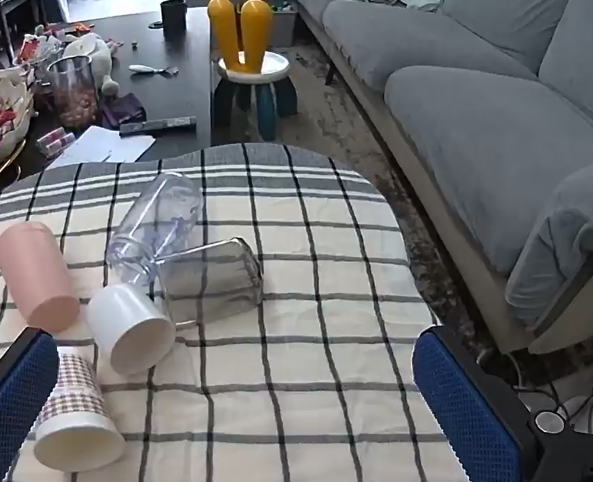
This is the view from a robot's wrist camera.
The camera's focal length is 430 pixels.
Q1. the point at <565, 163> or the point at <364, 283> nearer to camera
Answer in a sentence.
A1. I'd say the point at <364, 283>.

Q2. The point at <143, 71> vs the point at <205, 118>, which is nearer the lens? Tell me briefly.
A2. Going with the point at <205, 118>.

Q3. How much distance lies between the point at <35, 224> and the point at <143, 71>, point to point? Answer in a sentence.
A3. My estimate is 79.1 centimeters.

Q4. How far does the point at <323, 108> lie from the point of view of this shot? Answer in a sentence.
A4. That's 173.5 centimeters.

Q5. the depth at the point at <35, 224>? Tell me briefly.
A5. Roughly 39.6 centimeters from the viewpoint.

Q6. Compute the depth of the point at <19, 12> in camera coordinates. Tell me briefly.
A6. 223.9 centimeters, roughly.

